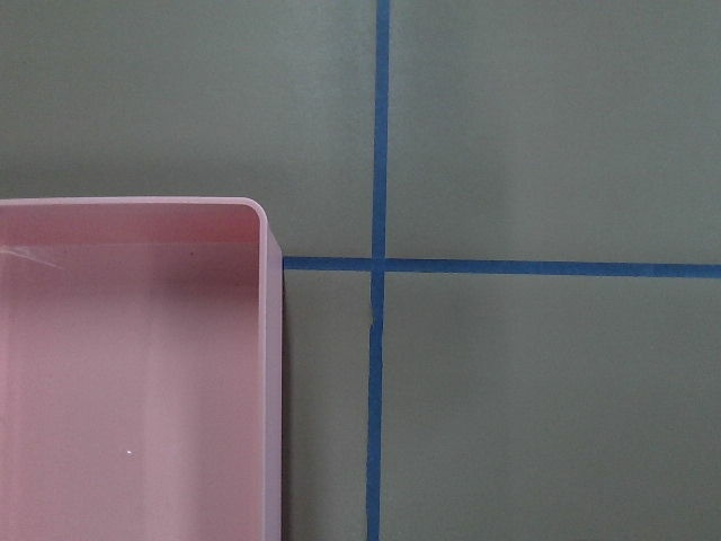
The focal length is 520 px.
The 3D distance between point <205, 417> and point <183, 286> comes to 99 millimetres.
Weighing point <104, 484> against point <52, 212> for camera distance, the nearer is point <52, 212>.
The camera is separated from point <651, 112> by 407 millimetres.
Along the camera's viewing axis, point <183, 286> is 395 millimetres out.
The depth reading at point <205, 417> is 384 millimetres.
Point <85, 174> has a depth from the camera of 408 millimetres.
